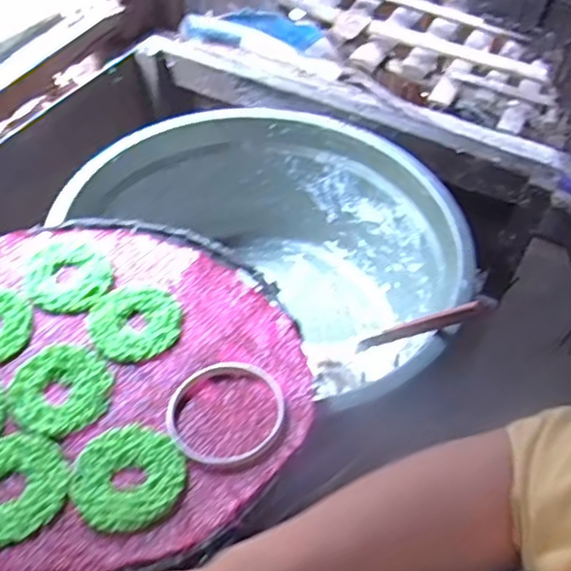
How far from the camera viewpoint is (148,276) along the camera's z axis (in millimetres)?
594

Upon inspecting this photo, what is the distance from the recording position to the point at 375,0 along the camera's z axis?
3.465 ft

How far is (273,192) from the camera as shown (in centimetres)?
83.8

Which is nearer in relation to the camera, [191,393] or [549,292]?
[191,393]

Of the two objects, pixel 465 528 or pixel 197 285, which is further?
pixel 197 285

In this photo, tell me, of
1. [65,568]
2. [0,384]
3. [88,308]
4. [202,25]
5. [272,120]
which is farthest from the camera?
[202,25]

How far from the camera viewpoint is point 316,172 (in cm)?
80.1

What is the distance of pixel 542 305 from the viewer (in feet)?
2.890

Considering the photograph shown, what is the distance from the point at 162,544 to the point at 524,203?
526 millimetres

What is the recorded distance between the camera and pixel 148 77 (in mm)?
868

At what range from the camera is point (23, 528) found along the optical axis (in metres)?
0.423

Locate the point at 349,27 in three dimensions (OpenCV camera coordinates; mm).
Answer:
(93, -382, 979)

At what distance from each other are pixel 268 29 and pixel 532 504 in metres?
0.825

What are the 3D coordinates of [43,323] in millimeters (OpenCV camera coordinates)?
(-210, 34, 547)

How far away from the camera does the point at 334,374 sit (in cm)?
71.5

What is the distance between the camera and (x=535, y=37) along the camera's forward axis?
789mm

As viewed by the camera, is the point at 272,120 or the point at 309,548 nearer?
the point at 309,548

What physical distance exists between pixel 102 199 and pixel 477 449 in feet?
1.635

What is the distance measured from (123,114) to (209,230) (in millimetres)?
200

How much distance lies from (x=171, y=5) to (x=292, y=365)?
77.2 cm

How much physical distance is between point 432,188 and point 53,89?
65.1 cm

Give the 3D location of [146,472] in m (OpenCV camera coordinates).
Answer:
(-0.102, 0.136, 0.457)

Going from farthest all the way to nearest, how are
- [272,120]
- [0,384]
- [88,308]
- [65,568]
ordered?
[272,120], [88,308], [0,384], [65,568]
